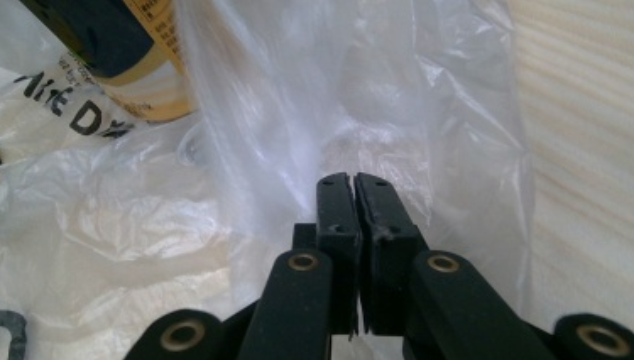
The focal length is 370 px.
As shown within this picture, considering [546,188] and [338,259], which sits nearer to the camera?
[338,259]

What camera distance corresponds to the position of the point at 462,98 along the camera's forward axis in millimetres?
110

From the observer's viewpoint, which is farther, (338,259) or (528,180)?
(528,180)

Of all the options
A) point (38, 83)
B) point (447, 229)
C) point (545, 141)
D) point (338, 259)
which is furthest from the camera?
point (38, 83)

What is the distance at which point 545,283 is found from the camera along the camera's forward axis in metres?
0.102

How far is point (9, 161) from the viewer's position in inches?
6.39

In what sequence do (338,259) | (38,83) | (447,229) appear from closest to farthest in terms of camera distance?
(338,259) < (447,229) < (38,83)

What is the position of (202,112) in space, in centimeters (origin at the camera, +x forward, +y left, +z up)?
(13.5, 4.2, 2.5)

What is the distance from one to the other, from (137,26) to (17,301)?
0.107 meters

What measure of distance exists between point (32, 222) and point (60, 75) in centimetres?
7.9

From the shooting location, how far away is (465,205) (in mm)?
95

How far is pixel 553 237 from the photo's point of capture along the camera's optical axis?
0.106 meters

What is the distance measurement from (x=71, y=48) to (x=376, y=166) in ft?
0.351

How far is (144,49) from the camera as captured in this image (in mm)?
121

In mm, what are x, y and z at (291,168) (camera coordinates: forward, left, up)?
(121, 8, 4)

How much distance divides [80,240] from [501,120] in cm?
14.5

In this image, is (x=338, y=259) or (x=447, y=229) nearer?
(x=338, y=259)

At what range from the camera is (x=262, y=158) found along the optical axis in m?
0.122

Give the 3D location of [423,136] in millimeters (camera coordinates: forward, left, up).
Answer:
(111, -32, 13)

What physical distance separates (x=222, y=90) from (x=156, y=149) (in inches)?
1.54

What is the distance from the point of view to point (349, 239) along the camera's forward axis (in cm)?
7.4

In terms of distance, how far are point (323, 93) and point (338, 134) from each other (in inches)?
0.73

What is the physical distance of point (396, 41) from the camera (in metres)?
0.133
